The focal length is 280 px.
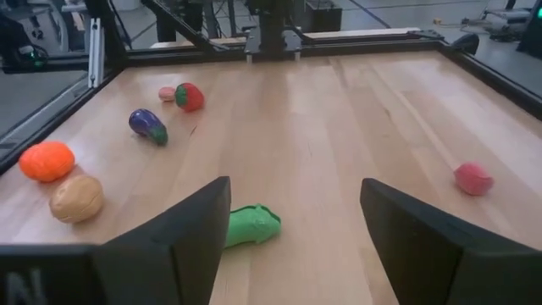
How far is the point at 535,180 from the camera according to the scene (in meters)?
0.289

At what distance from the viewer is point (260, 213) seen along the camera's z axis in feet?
0.807

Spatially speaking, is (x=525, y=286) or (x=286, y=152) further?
(x=286, y=152)

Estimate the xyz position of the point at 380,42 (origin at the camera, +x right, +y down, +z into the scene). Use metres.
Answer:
(0.257, -0.250, 0.635)

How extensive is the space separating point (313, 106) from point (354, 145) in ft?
0.385

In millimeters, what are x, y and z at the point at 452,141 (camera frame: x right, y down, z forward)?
(237, -11, 353)

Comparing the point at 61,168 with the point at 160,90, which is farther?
the point at 160,90

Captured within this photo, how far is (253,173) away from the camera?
329 millimetres

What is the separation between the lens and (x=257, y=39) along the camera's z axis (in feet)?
2.120

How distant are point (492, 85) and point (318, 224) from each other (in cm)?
42.4

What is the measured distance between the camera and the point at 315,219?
26.8 cm

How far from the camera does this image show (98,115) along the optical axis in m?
0.467

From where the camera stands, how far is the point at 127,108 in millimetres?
484

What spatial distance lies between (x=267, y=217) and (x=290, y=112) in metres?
0.229

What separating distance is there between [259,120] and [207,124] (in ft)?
0.262

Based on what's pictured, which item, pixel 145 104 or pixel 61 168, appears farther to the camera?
pixel 145 104

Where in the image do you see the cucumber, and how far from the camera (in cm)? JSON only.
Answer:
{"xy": [250, 224], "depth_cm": 23.7}

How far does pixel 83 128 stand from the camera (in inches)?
17.15
